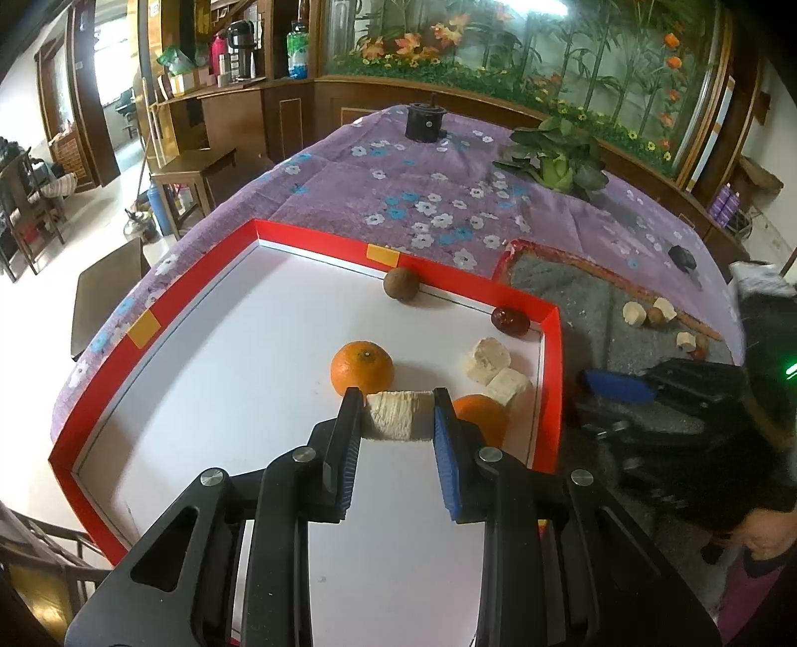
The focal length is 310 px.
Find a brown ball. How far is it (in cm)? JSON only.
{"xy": [402, 284], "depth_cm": 20.8}
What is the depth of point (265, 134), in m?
1.139
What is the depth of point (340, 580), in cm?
10.3
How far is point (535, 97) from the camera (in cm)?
92.5
